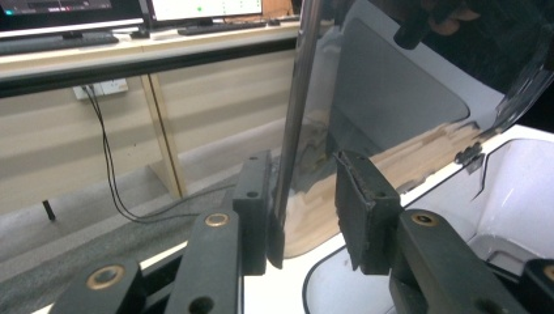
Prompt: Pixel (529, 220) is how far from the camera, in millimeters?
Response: Roughly 235 mm

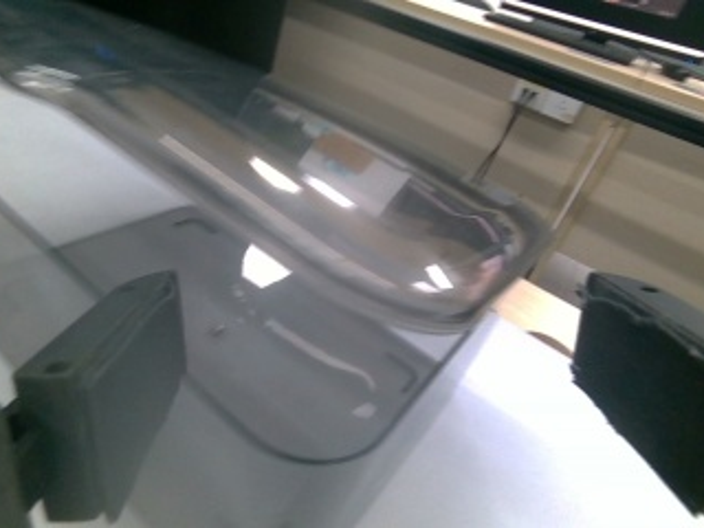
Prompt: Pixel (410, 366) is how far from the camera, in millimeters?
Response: Roughly 270 mm

